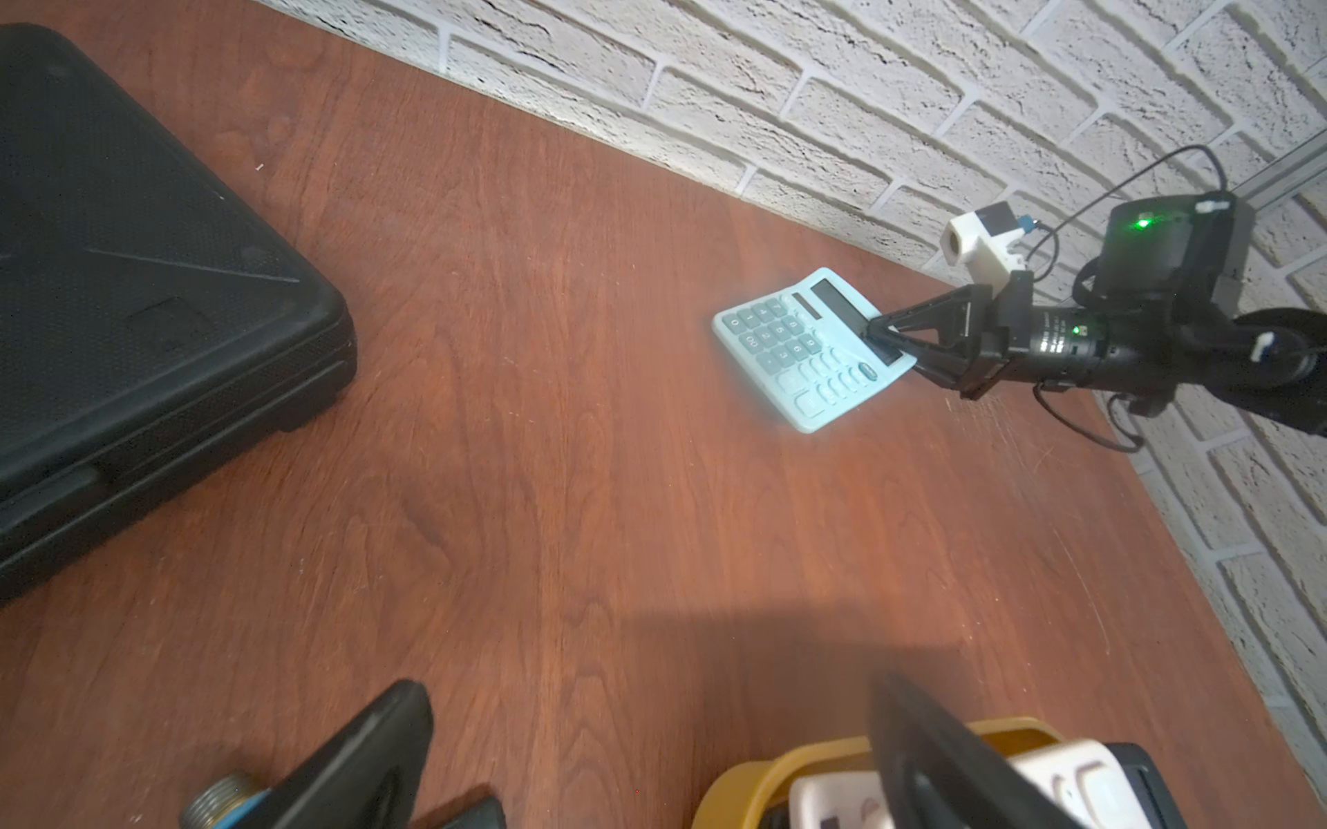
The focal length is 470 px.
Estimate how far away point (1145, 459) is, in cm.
62.9
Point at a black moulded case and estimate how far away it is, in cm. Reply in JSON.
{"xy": [177, 335], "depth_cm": 17.4}
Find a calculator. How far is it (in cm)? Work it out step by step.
Location: (795, 335)
Opposite edges: (774, 293), (859, 403)
Apparent size = √((859 − 774)² + (403 − 293)²) = 139 px
Real size ≈ 11.7 cm
Distance from the camera = focal length × real size ÷ apparent size = 470 × 11.7 ÷ 139 = 39.6 cm
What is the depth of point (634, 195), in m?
0.427
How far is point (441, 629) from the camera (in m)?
0.221
